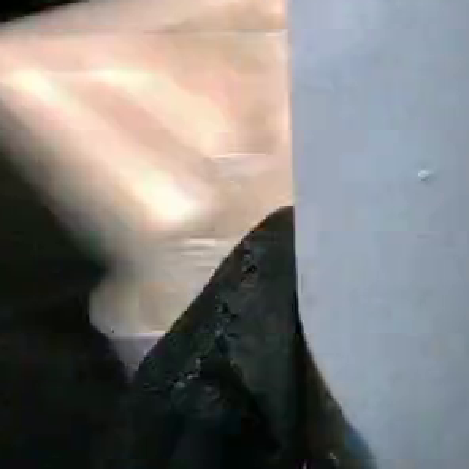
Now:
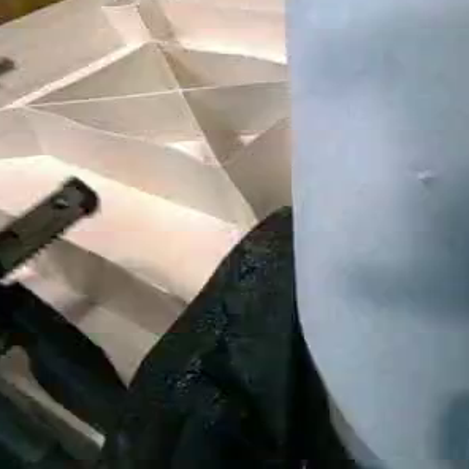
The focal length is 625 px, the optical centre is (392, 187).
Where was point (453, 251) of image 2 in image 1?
moved
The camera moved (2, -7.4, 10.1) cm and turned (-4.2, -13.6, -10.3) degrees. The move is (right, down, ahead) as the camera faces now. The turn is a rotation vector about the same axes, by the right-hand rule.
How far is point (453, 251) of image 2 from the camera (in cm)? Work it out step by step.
Match in image 1: it moved, so can't triangulate
Depth ≈ 6.0 cm
